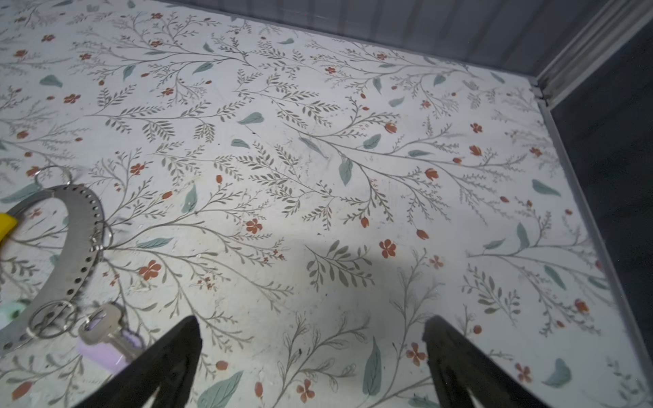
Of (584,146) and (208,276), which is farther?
(584,146)

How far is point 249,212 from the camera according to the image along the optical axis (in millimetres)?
224

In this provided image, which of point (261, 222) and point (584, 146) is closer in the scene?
point (261, 222)

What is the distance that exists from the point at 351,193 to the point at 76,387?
25.2cm

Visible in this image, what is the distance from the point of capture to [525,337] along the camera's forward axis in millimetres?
189

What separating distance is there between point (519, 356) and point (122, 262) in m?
0.334

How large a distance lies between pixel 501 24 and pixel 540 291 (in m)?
0.372

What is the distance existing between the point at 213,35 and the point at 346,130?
0.867 ft

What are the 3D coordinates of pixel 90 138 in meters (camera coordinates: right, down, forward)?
(-0.246, -0.062, 0.252)

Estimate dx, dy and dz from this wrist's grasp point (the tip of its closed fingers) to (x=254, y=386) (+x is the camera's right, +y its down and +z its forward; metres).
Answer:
(-0.041, 0.074, 0.068)

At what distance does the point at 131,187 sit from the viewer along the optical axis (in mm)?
227

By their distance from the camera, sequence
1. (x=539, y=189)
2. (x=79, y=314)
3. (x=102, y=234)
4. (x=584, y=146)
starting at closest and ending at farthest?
(x=79, y=314) → (x=102, y=234) → (x=539, y=189) → (x=584, y=146)

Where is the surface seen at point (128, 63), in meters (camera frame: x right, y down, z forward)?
(-0.255, -0.174, 0.314)

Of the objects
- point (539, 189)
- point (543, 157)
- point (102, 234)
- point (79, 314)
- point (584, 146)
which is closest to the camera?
point (79, 314)

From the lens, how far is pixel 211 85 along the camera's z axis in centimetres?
30.5

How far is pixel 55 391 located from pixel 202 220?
0.138 metres

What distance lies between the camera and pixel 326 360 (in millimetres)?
172

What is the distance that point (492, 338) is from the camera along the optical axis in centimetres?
18.7

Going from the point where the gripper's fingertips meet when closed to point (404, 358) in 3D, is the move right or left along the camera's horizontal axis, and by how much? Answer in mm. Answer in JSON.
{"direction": "right", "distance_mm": 71}

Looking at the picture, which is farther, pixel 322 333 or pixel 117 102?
pixel 117 102

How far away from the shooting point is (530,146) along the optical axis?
0.963ft

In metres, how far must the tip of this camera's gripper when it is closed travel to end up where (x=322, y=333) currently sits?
0.099

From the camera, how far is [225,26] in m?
0.373

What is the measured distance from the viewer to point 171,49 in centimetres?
33.5

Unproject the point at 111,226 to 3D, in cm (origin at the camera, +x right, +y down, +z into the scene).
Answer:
(-18.5, 2.4, 20.8)

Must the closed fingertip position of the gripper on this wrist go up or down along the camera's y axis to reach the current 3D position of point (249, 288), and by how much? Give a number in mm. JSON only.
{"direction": "down", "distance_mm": 20}

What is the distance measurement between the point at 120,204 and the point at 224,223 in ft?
0.332
